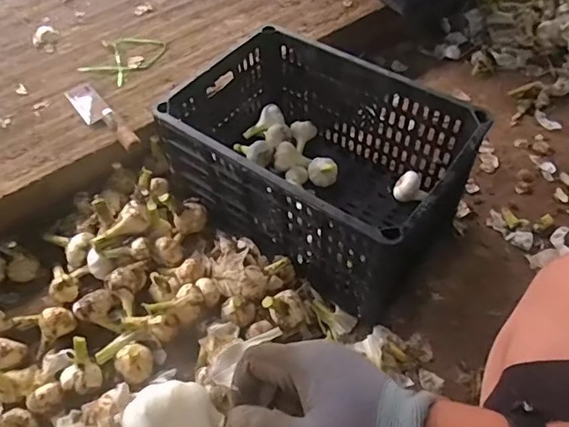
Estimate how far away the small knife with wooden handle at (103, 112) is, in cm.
93.0
